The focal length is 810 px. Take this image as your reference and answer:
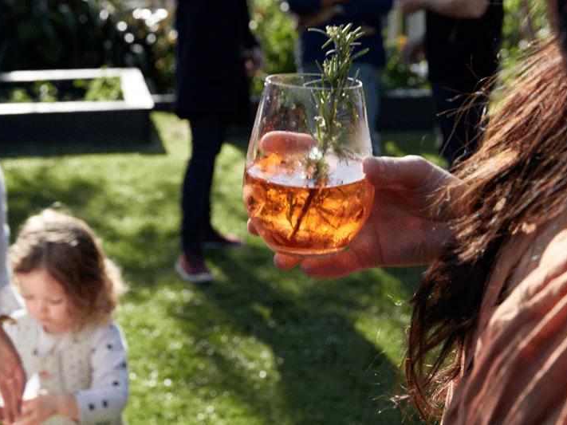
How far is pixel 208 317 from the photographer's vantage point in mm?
4208

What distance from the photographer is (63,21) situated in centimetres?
904

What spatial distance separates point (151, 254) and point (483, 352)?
4.14m

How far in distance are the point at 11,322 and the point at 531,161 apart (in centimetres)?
201

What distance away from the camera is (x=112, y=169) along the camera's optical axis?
255 inches

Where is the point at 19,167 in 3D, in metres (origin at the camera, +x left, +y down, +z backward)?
(2.06, -0.35, -6.36)

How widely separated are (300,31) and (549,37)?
3.98m

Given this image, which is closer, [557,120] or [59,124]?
[557,120]

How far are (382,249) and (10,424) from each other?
144 cm

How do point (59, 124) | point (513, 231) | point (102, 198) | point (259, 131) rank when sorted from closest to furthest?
1. point (513, 231)
2. point (259, 131)
3. point (102, 198)
4. point (59, 124)

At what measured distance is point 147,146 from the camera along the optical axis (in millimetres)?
7253

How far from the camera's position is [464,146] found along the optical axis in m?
1.52

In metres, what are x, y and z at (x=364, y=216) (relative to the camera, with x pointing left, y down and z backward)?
(-0.13, 0.01, -1.29)

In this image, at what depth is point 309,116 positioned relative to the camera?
1201 mm

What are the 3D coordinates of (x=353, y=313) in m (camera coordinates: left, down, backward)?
(-0.37, 0.53, -4.26)

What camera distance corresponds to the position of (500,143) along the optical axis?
1220mm

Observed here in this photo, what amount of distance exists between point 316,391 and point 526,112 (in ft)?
8.60

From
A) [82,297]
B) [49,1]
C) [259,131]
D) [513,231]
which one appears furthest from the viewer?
[49,1]

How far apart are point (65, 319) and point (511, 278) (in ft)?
6.40

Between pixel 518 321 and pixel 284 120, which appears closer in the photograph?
pixel 518 321

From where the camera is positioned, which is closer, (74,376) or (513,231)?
(513,231)

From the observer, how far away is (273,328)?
162 inches

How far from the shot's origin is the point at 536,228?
1.00 metres
